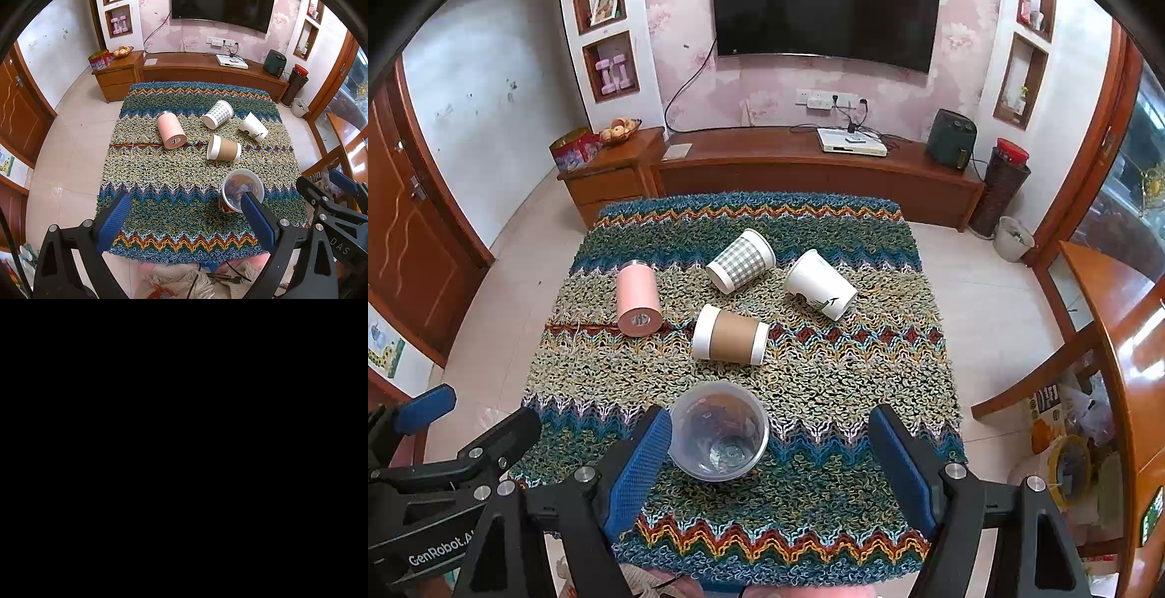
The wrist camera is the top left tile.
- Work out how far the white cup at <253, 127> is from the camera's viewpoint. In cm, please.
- Around 39.5 centimetres.
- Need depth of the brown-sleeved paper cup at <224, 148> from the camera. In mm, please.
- Around 352 millimetres.
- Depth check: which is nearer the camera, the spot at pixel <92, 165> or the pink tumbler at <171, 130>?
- The pink tumbler at <171, 130>.
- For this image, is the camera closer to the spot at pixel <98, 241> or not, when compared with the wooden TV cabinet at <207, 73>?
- Yep.
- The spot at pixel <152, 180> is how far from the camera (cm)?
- Around 37.1 centimetres.
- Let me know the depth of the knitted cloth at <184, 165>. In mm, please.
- Around 393 millimetres.
